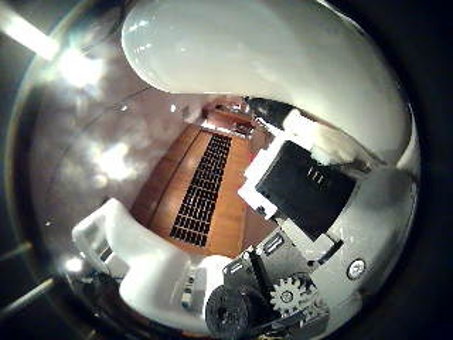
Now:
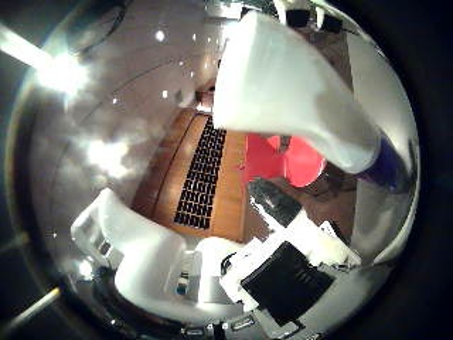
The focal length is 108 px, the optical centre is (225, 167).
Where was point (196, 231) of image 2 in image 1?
[193, 247]
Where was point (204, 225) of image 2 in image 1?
[201, 242]
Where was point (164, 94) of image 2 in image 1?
[172, 108]
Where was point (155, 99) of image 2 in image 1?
[162, 112]
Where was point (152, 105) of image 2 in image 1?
[159, 117]
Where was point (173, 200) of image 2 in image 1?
[171, 213]
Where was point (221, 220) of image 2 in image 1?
[219, 238]
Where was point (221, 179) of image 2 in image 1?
[221, 197]
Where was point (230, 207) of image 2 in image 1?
[228, 225]
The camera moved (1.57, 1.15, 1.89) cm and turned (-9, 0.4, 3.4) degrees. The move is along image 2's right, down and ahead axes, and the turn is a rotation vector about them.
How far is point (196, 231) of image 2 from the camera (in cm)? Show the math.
Same point in image 1: (193, 247)
Lens distortion: too large to triangulate
Estimated depth ≈ 262.6 cm
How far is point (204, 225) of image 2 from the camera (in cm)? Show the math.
Same point in image 1: (201, 242)
Lens distortion: too large to triangulate
Estimated depth ≈ 273.4 cm
